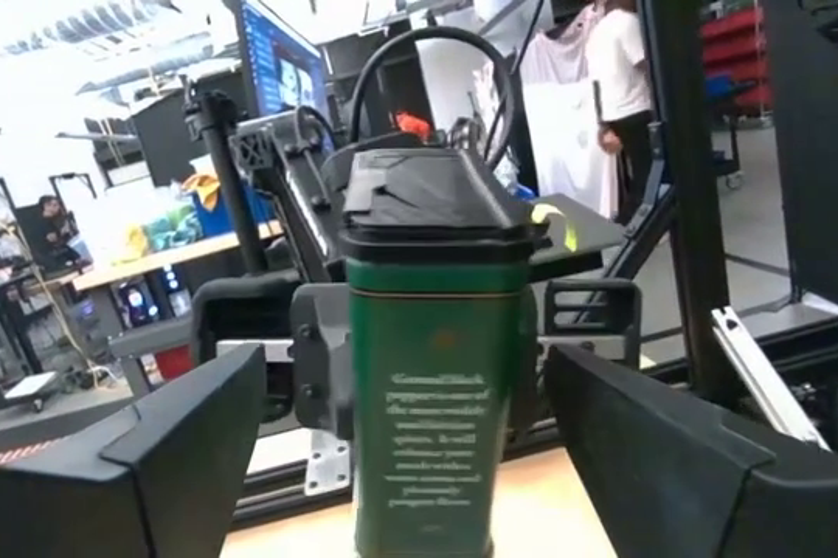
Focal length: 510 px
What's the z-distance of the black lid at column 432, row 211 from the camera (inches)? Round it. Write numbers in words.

four inches

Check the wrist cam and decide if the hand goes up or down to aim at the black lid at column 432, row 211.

up

